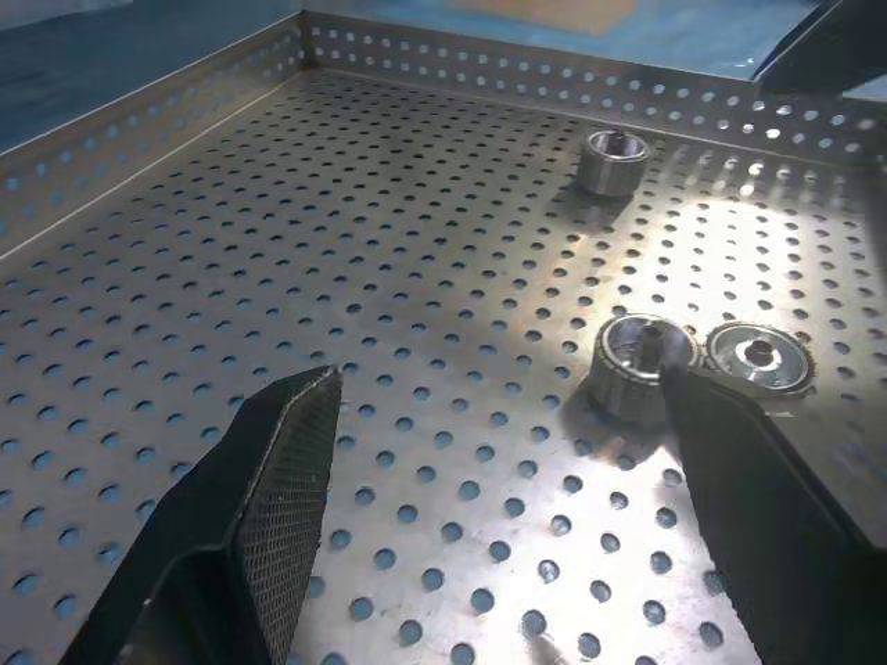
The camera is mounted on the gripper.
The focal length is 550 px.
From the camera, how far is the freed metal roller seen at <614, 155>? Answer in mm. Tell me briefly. The z-distance from the camera to the freed metal roller seen at <614, 155> is 293 mm.
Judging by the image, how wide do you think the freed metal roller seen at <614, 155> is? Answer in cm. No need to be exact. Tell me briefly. The true width of the freed metal roller seen at <614, 155> is 3 cm.
